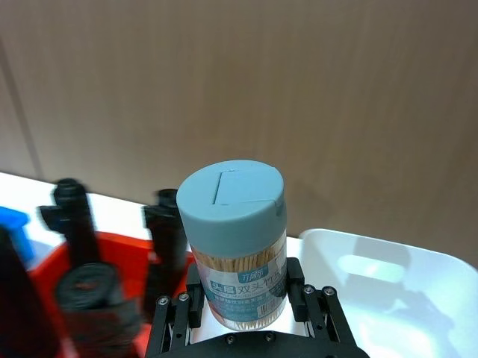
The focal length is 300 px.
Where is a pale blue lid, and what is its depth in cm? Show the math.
Location: (231, 205)
Opposite edges: (183, 221), (283, 196)
Apparent size = sqrt((283 - 183)**2 + (221 - 196)**2) = 103 px
True size ~ 4.1 cm
Depth = focal length * true size / apparent size = 300 * 4.1 / 103 = 11.9 cm
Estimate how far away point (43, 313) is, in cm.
28.8
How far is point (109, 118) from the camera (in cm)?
50.0
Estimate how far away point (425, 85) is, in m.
0.362
